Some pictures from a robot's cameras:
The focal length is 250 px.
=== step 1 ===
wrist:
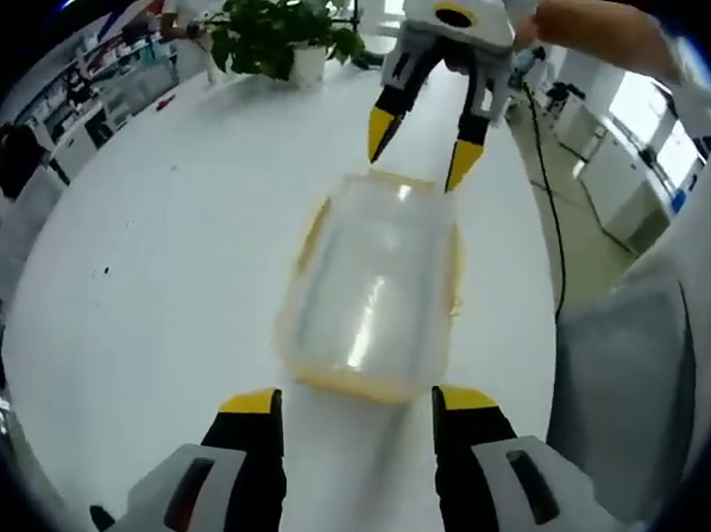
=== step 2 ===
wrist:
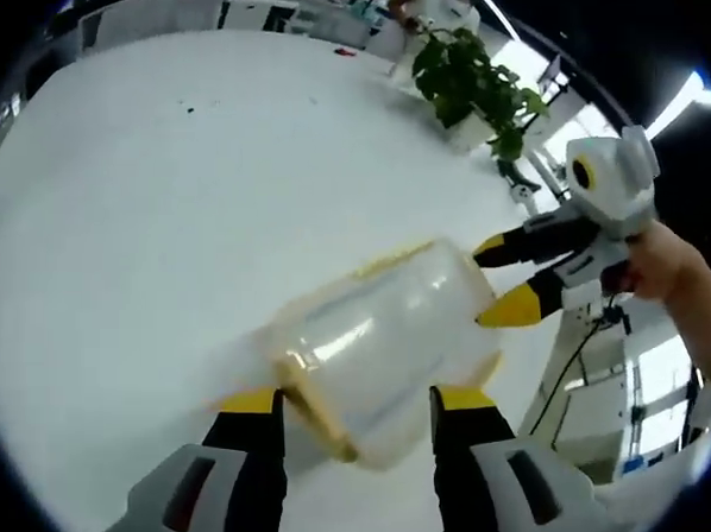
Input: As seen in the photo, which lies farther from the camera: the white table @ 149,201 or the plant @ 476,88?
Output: The plant.
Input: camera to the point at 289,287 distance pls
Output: 7.9 inches.
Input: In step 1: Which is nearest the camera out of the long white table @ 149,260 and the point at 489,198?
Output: The long white table @ 149,260.
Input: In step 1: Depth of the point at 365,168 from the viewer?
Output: 13.1 inches.
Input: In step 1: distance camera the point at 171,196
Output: 11.7 inches.
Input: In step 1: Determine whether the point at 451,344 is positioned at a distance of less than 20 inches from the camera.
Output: Yes.
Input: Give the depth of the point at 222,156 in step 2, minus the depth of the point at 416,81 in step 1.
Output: 2.7 inches.
